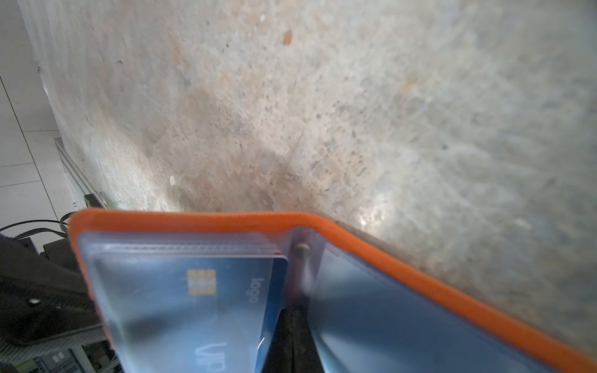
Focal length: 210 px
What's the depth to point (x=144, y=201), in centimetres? 19.4 centimeters
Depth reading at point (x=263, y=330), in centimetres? 8.6 centimeters
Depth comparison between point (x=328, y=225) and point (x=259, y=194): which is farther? Point (x=259, y=194)
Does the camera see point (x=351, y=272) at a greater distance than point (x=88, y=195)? No
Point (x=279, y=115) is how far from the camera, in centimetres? 7.5 centimeters
